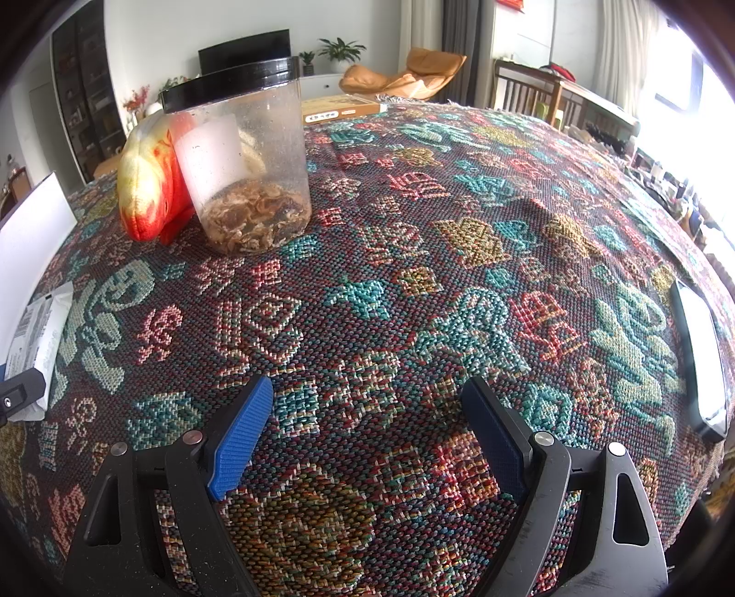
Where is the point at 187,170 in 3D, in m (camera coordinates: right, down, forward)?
(-0.105, -0.080, 0.132)

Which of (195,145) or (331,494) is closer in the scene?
(331,494)

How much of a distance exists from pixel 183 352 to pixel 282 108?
14.7cm

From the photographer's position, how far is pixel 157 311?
153 mm

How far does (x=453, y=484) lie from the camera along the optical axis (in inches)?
3.71

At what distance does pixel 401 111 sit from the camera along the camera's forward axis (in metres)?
0.428

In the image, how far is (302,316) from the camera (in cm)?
14.8

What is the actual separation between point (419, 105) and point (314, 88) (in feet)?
7.748

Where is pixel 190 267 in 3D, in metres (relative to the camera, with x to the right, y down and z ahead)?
(-0.125, -0.027, 0.177)

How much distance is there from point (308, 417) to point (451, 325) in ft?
0.277

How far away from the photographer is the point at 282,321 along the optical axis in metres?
0.146

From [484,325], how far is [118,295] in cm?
26.0

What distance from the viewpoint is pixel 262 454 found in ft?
0.337

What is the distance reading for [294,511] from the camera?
0.288 ft

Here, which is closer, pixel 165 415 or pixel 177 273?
pixel 165 415

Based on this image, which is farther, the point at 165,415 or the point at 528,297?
the point at 528,297

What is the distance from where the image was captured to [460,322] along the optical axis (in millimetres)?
145

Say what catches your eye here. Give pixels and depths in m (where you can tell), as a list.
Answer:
- jar [239,161]: 0.135 m
- flat yellow box [345,108]: 0.387 m
- phone [701,358]
- fish [147,188]
